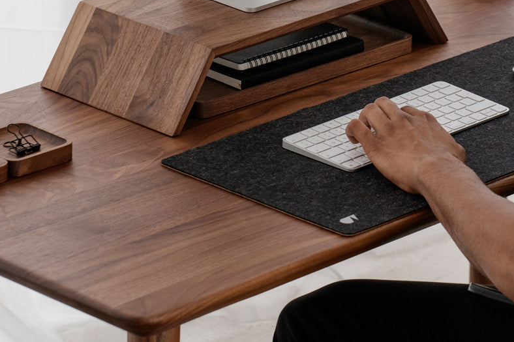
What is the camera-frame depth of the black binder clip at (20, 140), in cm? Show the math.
Edge pixels: (6, 126), (38, 150)
Physical span across the line of sight: about 4.6 cm
Span in the image = sqrt((38 - 6)^2 + (150 - 126)^2) = 40 px
Focal length: about 2890 px
Depth = focal length * physical span / span in the image = 2890 * 4.6 / 40 = 332.3 cm
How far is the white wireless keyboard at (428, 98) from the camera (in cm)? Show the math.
Edge pixels: (282, 145), (507, 108)
Physical span across the line of sight: about 26.2 cm
Span in the image = sqrt((507 - 282)^2 + (145 - 108)^2) = 228 px
Depth = focal length * physical span / span in the image = 2890 * 26.2 / 228 = 332.1 cm
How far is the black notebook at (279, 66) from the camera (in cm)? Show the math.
Edge pixels: (210, 78), (364, 48)
Physical span across the line of sight: about 18.6 cm
Span in the image = sqrt((364 - 210)^2 + (78 - 48)^2) = 157 px
Depth = focal length * physical span / span in the image = 2890 * 18.6 / 157 = 342.4 cm
